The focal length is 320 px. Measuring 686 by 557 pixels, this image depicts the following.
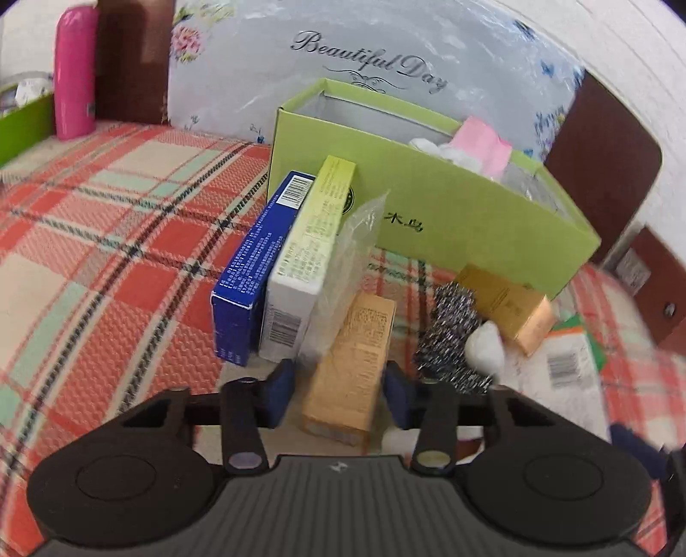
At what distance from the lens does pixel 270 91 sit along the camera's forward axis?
31.3 cm

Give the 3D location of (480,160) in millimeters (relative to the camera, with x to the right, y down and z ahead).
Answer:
(148, -135, 289)

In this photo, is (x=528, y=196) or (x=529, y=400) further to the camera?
(x=528, y=196)

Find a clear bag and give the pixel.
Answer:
[347, 257]

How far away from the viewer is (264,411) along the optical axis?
8.7 cm

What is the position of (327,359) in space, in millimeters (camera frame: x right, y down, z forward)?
(-5, 31, 140)

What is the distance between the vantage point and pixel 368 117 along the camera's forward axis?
0.308 metres

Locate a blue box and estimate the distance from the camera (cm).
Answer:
[253,274], 12.9 cm

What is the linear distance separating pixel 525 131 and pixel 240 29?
35.3cm

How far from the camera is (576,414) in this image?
12.6 centimetres

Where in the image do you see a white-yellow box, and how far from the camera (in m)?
(304,270), 0.126 m

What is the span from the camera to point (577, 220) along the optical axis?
237 mm

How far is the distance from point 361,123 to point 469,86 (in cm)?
13.3

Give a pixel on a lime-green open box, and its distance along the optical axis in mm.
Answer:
(450, 205), 213 mm

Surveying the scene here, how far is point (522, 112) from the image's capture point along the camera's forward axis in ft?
0.932

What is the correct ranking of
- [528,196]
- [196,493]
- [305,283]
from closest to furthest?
[196,493] → [305,283] → [528,196]

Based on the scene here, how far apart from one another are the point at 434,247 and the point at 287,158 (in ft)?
0.431

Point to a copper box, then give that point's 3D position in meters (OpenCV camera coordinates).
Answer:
(510, 308), at (0.103, 0.011, 0.171)

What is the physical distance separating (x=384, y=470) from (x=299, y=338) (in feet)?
0.295

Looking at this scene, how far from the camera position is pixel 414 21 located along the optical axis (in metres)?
0.237

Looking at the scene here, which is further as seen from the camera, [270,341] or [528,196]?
[528,196]

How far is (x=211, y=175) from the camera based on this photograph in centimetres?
26.6

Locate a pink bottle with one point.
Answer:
(75, 73)
